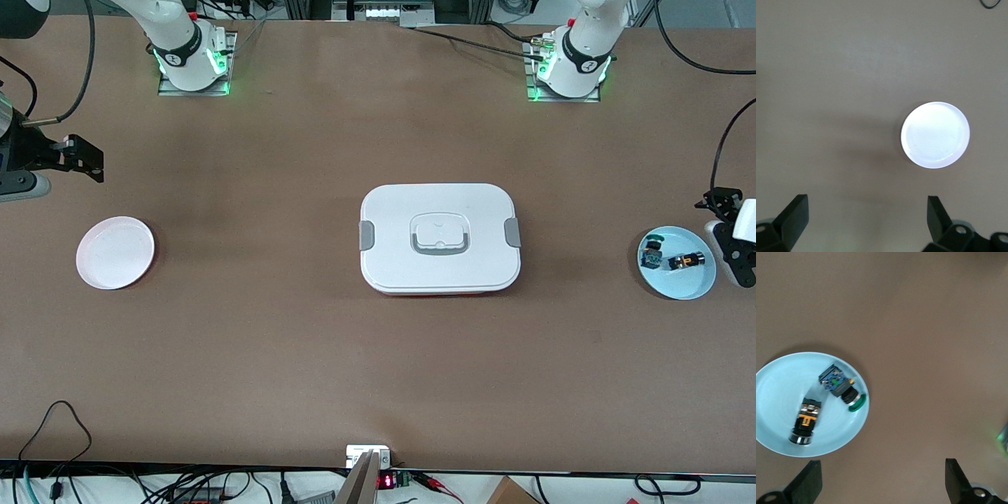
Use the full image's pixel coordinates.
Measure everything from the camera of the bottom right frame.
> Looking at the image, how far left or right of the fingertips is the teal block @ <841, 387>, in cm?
left: 7.7
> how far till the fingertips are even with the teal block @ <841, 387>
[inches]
6.5
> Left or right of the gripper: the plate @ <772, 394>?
left
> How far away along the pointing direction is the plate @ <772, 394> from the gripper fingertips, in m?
0.159
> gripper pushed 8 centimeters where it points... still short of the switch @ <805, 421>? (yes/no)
Yes
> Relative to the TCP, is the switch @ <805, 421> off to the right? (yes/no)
No
